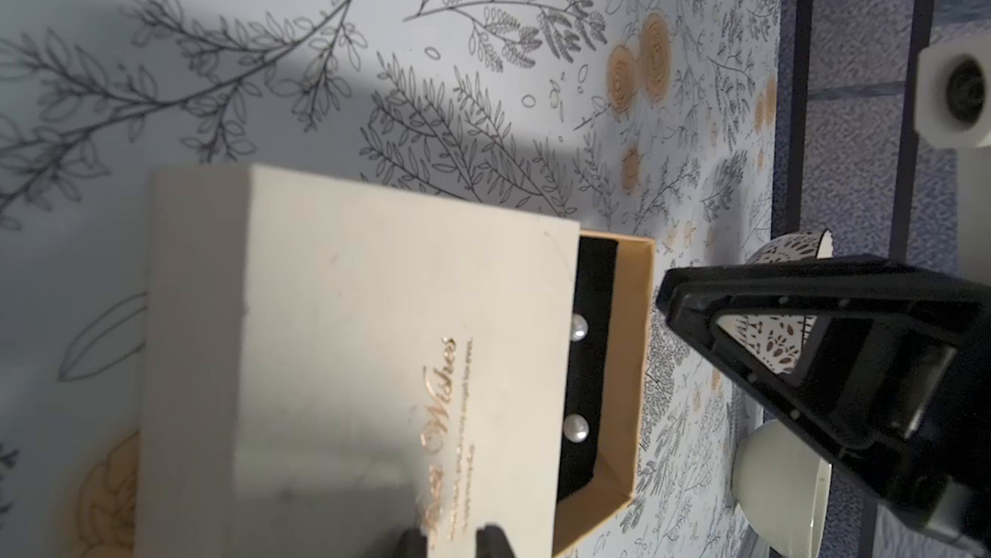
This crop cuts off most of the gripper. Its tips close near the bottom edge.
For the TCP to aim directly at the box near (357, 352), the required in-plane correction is 13 millimetres to the left and 40 millimetres up.
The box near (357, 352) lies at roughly 80 millimetres from the camera.
